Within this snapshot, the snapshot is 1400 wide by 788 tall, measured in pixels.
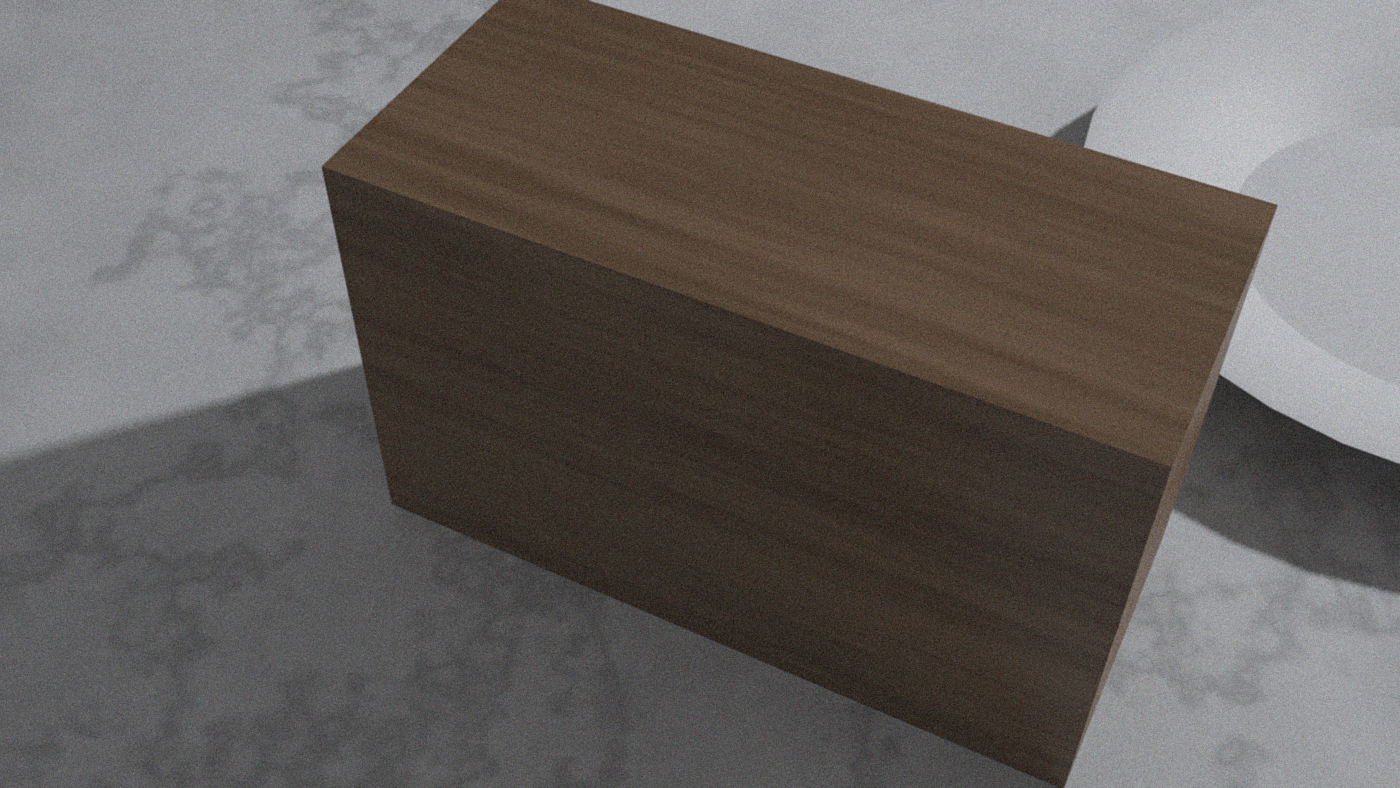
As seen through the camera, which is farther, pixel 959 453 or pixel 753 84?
pixel 753 84

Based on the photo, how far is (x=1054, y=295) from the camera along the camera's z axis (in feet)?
0.78

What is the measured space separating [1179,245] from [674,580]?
105 mm

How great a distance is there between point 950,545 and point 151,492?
0.539 ft

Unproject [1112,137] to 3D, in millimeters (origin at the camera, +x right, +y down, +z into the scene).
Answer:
(95, -59, 372)

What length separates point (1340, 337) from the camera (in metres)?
0.35

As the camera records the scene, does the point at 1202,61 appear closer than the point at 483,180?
No

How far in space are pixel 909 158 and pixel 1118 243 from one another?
1.43 inches

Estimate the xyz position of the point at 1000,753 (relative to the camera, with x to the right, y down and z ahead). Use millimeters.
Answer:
(52, 62, 277)

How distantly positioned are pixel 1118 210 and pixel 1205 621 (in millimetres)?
91

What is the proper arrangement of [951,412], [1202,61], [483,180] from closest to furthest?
[951,412] → [483,180] → [1202,61]

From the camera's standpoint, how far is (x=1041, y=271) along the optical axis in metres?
0.24

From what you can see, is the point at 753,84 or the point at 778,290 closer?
the point at 778,290

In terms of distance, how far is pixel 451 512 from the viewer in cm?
30.9

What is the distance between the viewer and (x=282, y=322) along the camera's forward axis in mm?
353

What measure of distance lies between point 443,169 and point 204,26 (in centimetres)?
20.6

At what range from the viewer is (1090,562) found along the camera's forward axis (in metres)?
0.23

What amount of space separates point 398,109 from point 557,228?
0.04 m

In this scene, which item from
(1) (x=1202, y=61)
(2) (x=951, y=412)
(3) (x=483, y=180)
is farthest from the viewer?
(1) (x=1202, y=61)

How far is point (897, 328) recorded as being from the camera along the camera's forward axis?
232 millimetres

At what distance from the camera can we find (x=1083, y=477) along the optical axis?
0.731 ft

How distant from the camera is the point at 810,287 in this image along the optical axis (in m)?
0.24

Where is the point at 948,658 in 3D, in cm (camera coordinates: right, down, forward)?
(4.1, 4.4, 26.6)
